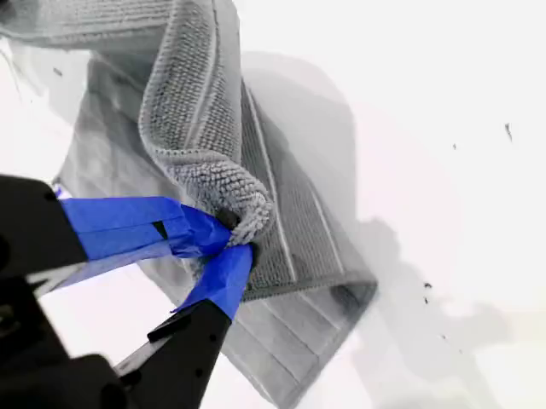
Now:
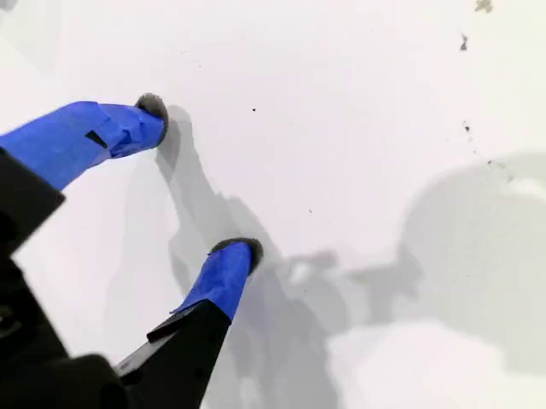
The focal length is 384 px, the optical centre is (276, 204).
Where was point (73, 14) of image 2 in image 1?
hidden
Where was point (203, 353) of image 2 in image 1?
on the gripper
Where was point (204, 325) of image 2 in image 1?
on the gripper
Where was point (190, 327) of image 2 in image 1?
on the gripper
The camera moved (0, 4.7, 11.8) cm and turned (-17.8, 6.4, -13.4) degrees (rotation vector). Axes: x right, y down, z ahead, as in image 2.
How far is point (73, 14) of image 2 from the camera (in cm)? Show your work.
Match in image 1: hidden, so can't triangulate
Depth by eye ≈ 16.2 cm
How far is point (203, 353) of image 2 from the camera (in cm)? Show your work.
Match in image 1: it moves with the camera, so can't triangulate
Depth by eye ≈ 9.0 cm
